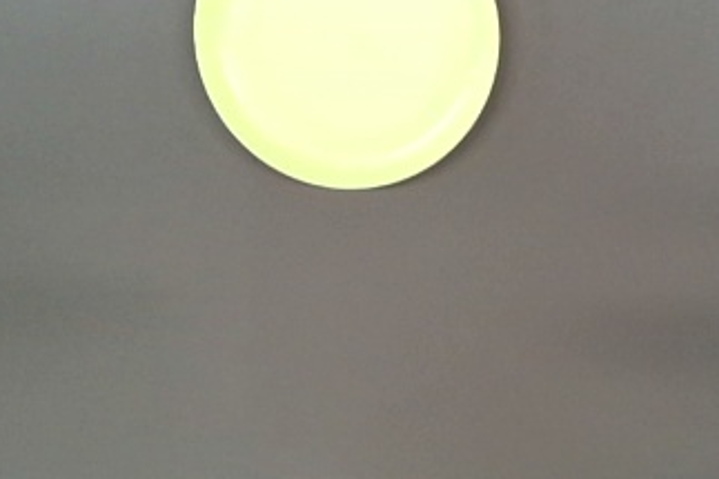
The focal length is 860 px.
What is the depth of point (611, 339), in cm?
59.0
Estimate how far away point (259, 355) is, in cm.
59.4
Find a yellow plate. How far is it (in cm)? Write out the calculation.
Pixel: (348, 12)
Edges: (194, 34), (497, 34)
Size in the image = 497 - 194 = 303 px
Real size: about 18.5 cm
Distance = focal length * real size / size in the image = 860 * 18.5 / 303 = 52.5 cm
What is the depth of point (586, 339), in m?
0.590
